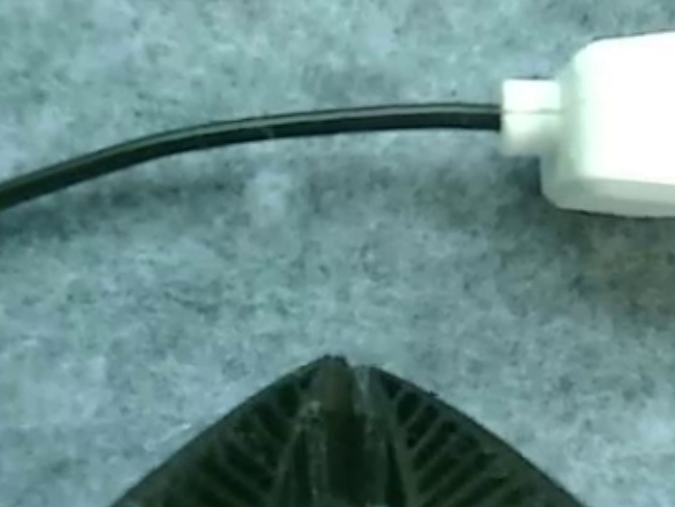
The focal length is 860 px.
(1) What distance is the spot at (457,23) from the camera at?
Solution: About 12.4 centimeters.
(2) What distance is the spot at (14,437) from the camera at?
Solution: About 12.2 centimeters.
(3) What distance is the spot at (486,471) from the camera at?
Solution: About 9.8 centimeters.
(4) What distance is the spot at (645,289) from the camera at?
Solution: About 12.4 centimeters.
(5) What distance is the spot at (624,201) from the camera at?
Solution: About 10.5 centimeters.
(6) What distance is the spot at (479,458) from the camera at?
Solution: About 10.0 centimeters.
